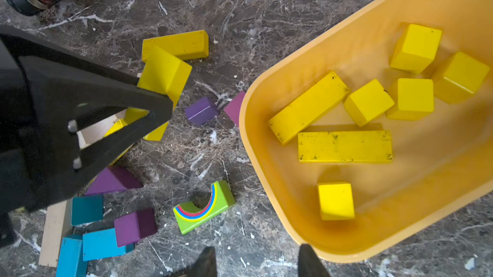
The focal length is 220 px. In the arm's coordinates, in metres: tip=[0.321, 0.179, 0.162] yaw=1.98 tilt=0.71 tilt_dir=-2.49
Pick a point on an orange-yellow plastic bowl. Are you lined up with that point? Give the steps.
Orange-yellow plastic bowl: pixel (486, 6)
Spot straight below the gripper: (278, 224)
Gap right in the picture ~ 0.179 m
Gap up in the picture ~ 0.170 m
Picture right, in the arm's axes = (cos(yaw), sin(yaw)) = (cos(1.98), sin(1.98)) = (-0.398, 0.917)
Picture up, in the arm's axes = (-sin(yaw), cos(yaw)) = (-0.917, -0.398)
Move = gap right * picture right + gap up * picture up = 0.179 * (-0.398, 0.917) + 0.170 * (-0.917, -0.398) = (-0.227, 0.096) m
Goal = tip + move = (0.321, 0.179) + (-0.227, 0.096) = (0.094, 0.275) m
Length of the move = sqrt((-0.227)**2 + 0.096**2) = 0.246 m
Lined up (within 0.02 m)? 0.246 >= 0.02, so no
